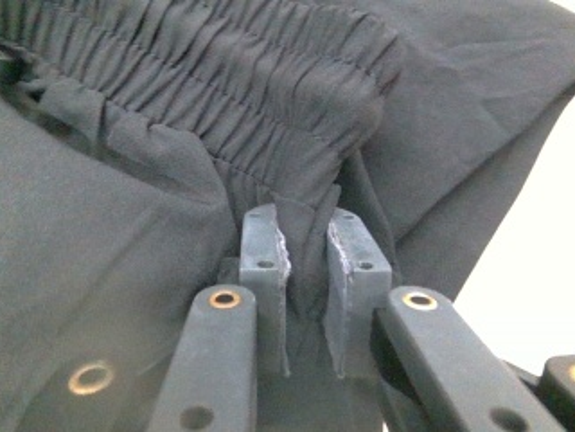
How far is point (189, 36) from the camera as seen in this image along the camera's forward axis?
138 millimetres

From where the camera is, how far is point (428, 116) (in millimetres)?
166

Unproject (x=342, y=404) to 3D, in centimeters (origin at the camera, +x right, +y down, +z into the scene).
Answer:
(1.4, 5.0, 10.5)

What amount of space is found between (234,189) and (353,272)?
0.229ft

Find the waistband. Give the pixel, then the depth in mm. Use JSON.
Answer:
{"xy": [243, 81], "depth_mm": 139}

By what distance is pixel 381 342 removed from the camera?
75 mm

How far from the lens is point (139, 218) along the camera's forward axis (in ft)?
0.37

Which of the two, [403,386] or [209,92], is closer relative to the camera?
[403,386]

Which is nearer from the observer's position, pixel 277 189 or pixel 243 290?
pixel 243 290

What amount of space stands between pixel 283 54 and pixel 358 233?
2.85 inches

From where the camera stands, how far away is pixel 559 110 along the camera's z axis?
0.16 meters

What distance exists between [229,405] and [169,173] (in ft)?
0.35

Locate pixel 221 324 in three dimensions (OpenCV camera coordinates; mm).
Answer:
(-11, 18, 64)

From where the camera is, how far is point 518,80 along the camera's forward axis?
0.17 m

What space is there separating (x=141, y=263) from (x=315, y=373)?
2.22 inches

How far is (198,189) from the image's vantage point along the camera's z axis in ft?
0.45

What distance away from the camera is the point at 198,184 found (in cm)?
13.9

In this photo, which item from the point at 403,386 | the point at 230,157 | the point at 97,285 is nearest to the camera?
the point at 403,386
